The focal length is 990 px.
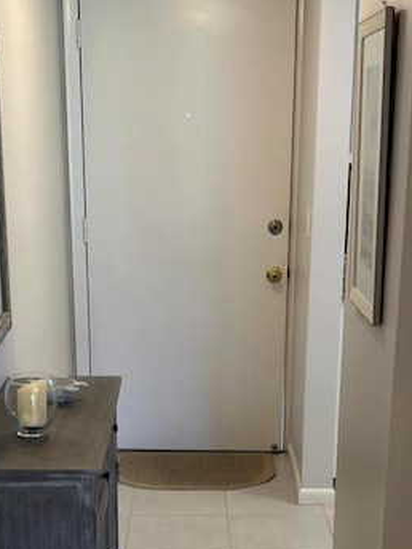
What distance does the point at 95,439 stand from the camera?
7.98 feet

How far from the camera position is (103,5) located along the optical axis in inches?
168

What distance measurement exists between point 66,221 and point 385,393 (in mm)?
2338

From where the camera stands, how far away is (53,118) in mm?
4032

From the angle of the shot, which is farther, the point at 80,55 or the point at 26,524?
the point at 80,55

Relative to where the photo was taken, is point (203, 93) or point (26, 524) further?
point (203, 93)

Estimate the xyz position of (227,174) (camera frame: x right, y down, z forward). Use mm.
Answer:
(92, -425, 4403)

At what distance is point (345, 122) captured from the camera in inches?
148

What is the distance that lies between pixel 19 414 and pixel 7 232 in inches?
25.7

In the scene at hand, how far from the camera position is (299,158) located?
4.30 meters

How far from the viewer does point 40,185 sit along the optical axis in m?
3.63

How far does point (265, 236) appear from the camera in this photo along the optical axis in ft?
14.6

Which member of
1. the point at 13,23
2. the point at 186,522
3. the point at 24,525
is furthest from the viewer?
the point at 186,522

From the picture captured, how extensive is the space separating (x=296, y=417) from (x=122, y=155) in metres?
1.37

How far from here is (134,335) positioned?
4501mm

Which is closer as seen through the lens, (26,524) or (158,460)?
(26,524)

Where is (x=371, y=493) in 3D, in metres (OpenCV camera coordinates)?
(0.42, 0.56, 2.49)

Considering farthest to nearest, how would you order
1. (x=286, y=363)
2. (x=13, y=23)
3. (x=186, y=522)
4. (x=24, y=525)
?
(x=286, y=363) > (x=186, y=522) > (x=13, y=23) > (x=24, y=525)

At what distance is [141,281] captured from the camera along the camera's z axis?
14.7ft

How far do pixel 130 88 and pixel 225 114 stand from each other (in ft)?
1.38

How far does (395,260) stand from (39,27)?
1.97 meters

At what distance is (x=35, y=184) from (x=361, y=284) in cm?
135

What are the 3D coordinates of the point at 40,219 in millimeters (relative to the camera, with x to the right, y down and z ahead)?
(-597, -194, 3608)
